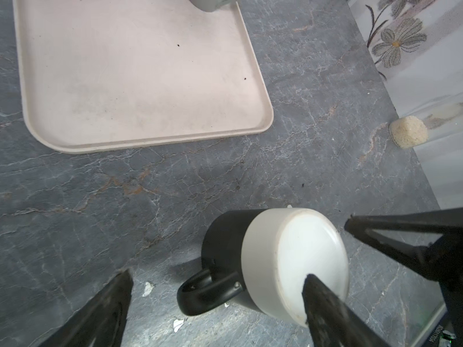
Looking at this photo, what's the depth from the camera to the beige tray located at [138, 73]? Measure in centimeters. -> 22.1 centimeters
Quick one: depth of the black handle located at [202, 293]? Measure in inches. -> 5.4 inches
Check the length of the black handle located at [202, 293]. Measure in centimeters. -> 4.8 centimeters
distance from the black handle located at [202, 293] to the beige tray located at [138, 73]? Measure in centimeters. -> 21.9 centimeters
